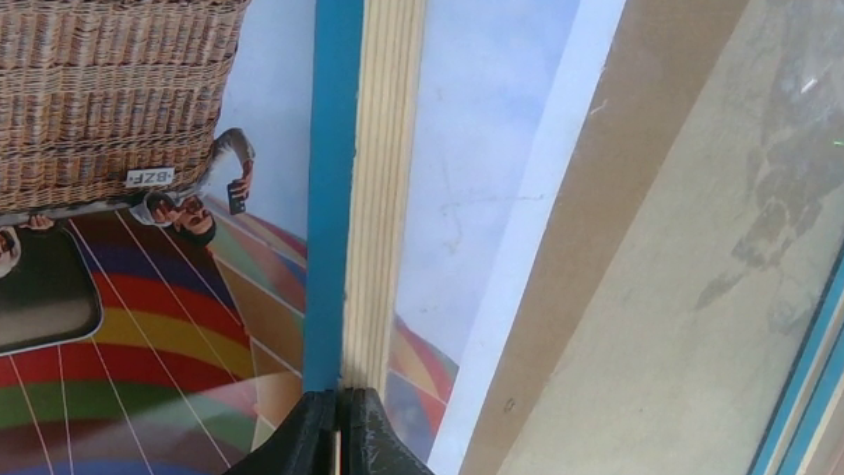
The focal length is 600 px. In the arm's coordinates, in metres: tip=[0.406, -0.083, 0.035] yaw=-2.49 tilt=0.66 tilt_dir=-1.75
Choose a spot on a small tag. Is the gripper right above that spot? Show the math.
Small tag: at (144, 176)
Going straight down, the gripper lands at: (316, 375)
Offset right in the image ≈ -0.036 m
Offset up in the image ≈ 0.055 m
Image right, in the arm's axes = (cos(yaw), sin(yaw)) = (cos(-2.49), sin(-2.49)) = (-0.795, -0.606)
Image up, in the arm's axes = (-sin(yaw), cos(yaw)) = (0.606, -0.795)
Move = offset right · image right + offset up · image up = -0.036 · (-0.795, -0.606) + 0.055 · (0.606, -0.795) = (0.062, -0.022) m
Target = tip + move = (0.406, -0.083) + (0.062, -0.022) = (0.468, -0.105) m
Distance to move = √(0.062² + (-0.022)²) = 0.066 m
Lined up (within 0.02 m)? 0.066 ≥ 0.02, so no
